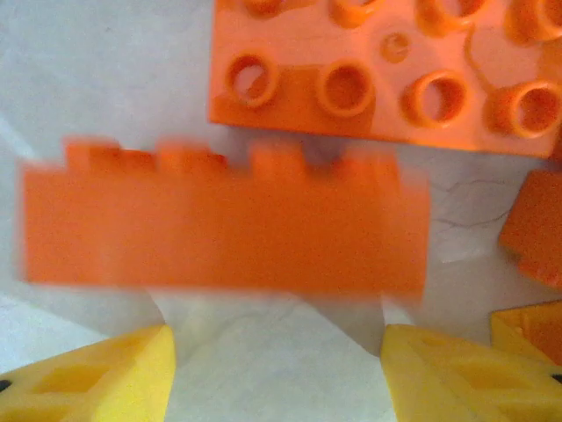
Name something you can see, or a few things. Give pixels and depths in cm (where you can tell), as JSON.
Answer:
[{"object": "studded orange brick", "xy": [386, 71], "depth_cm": 6.0}, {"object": "blurred orange brick", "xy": [224, 229]}]

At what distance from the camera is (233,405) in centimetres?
9.8

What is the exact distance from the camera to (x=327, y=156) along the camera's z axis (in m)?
0.081

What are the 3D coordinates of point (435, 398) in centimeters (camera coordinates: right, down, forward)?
(3.0, 3.5, 6.5)

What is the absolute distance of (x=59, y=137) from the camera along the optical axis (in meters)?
0.082

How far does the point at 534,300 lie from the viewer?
88mm

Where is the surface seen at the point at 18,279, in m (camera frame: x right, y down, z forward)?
(-0.068, 0.018, 0.090)

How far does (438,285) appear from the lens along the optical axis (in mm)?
88

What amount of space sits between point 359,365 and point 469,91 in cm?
7.2

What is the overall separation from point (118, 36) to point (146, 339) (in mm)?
69

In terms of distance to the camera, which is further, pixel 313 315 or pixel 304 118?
pixel 313 315

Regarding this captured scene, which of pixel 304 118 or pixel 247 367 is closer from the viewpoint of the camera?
pixel 304 118

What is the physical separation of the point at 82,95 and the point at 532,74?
0.093m

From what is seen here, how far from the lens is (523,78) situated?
0.061 m

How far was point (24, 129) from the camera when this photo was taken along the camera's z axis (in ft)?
0.268

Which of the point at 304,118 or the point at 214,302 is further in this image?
the point at 214,302

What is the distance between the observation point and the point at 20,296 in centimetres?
9.1

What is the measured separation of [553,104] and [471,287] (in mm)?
47
